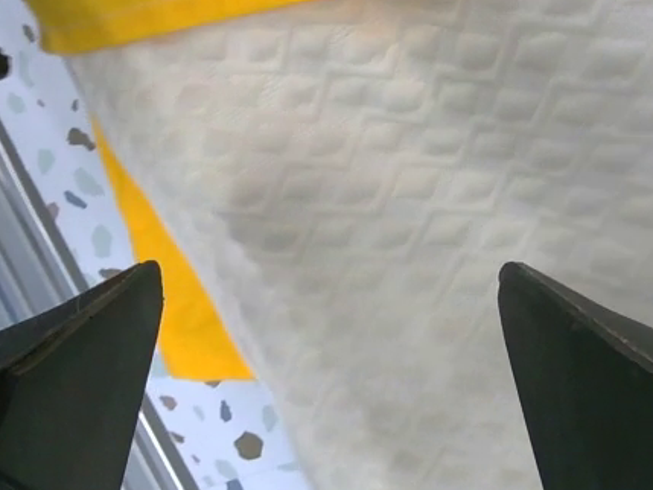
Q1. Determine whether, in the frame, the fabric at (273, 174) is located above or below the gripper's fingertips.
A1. above

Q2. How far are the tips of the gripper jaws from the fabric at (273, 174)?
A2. roughly 36 millimeters

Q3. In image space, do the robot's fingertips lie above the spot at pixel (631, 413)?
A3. yes

